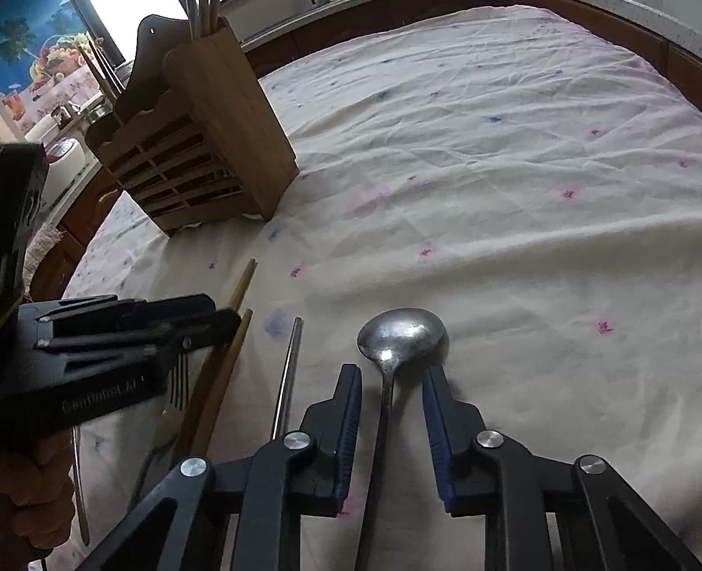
Checking: how far is point (143, 148) from my camera right now in cm?
20.8 cm
How far off is the steel spoon seen at (401, 336) from whoever took this picture in cm?
13.5 cm
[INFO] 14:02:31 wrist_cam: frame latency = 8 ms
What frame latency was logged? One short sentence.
The logged frame latency was 8 ms.
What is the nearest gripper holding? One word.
Nothing
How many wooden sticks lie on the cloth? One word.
Two
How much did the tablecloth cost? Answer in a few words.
Can't tell from the photo.
Is point (654, 149) nearer the camera than point (359, 129) is? (yes/no)
yes
